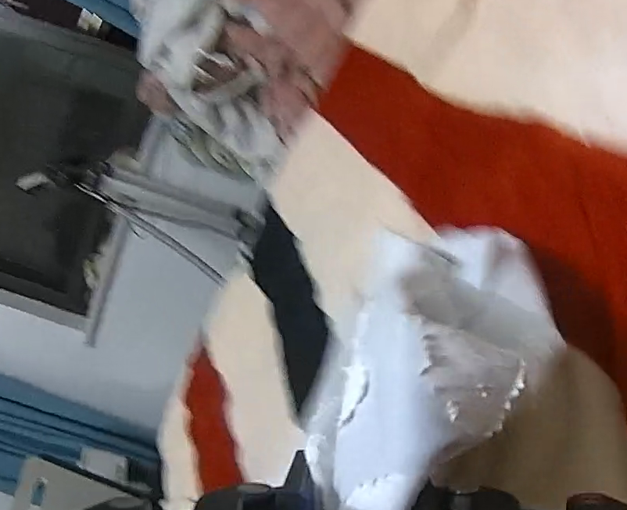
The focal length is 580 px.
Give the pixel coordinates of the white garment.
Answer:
[444,349]

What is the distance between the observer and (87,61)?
1.705 meters

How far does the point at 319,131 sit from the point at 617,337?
0.476 m

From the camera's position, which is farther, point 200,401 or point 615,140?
point 200,401

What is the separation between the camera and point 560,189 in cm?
26.9

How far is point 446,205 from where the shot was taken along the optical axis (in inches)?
14.12

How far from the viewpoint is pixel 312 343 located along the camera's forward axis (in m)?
0.473

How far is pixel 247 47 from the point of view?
1212 mm

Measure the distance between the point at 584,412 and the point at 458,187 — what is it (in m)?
0.187

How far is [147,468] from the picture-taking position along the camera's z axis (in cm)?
192.2

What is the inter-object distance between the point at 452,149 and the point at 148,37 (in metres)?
1.102

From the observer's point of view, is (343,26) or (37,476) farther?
(37,476)

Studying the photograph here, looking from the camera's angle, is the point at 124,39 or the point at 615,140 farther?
the point at 124,39

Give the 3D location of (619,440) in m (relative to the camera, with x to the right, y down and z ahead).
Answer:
(0.110, 0.065, 0.180)

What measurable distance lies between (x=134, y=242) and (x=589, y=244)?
1752 mm

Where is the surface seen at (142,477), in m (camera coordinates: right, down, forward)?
(-0.618, 0.771, 1.892)

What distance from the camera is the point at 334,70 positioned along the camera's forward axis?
2.141 feet

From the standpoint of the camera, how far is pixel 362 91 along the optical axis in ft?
1.863
